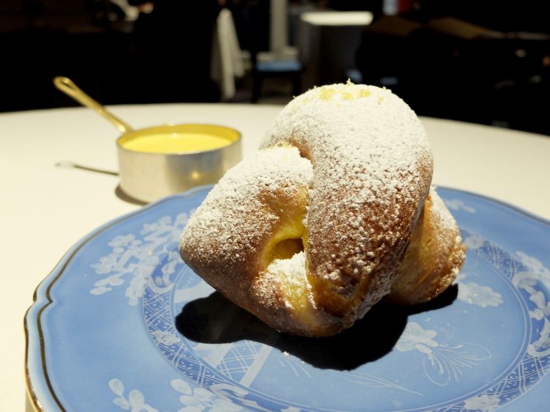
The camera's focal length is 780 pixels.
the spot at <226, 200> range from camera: 11.5 inches
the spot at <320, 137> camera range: 11.3 inches
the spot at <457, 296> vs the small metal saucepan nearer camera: The spot at <457, 296>
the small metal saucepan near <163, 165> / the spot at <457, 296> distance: 6.2 inches
